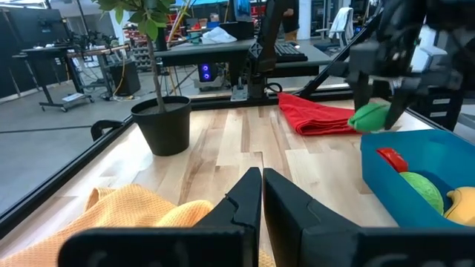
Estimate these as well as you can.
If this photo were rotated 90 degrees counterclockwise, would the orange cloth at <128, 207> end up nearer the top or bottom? Bottom
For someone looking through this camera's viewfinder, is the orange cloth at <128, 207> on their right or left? Left
